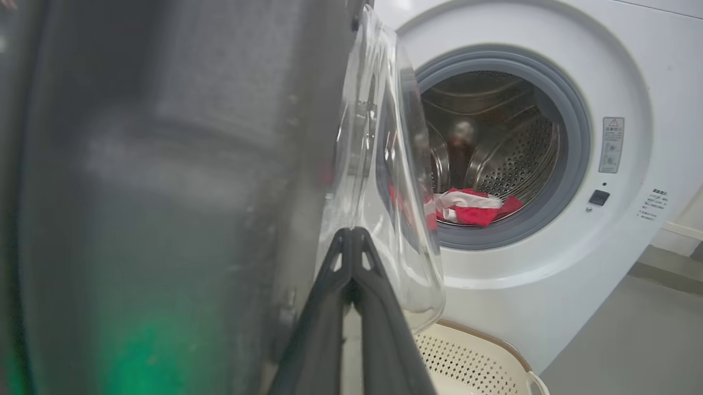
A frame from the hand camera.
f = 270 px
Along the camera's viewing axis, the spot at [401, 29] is 40.5 centimetres out.
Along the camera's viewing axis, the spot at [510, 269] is 51.6 centimetres out.
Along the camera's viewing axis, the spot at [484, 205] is 55.2 centimetres out.
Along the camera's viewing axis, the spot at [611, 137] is 38.5 centimetres out.
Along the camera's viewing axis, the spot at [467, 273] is 54.8 centimetres out.
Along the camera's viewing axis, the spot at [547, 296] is 49.6 centimetres out.
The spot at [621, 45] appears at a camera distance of 32.8 centimetres.
